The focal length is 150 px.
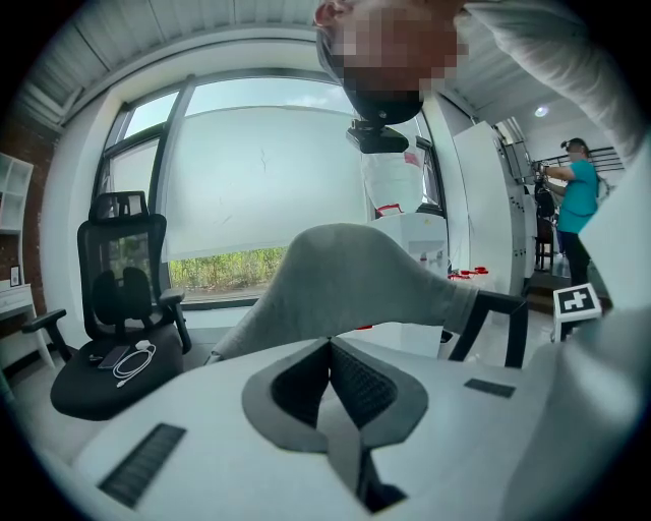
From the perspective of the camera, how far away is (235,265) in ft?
3.32

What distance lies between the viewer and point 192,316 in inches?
29.87

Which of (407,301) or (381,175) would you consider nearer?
(407,301)

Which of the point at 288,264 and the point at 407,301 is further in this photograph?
the point at 407,301

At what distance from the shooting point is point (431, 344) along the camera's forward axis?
58.5 centimetres

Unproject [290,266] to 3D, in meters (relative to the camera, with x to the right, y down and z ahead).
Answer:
(-0.073, 0.011, 0.313)

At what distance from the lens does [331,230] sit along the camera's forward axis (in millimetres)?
376

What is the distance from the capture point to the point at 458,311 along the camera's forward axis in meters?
0.28

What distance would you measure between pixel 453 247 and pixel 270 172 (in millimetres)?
1834

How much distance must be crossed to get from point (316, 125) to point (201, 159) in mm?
973

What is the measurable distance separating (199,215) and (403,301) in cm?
129.9

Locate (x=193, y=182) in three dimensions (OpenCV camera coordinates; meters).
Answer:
(-0.982, -0.584, 0.854)

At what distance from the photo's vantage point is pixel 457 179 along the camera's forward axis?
3.770 ft

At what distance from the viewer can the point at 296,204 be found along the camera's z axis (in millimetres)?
1067

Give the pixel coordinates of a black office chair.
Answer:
[118,305]

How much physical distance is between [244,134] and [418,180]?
1276 millimetres

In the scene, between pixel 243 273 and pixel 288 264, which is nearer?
pixel 288 264

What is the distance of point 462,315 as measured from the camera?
0.27 metres
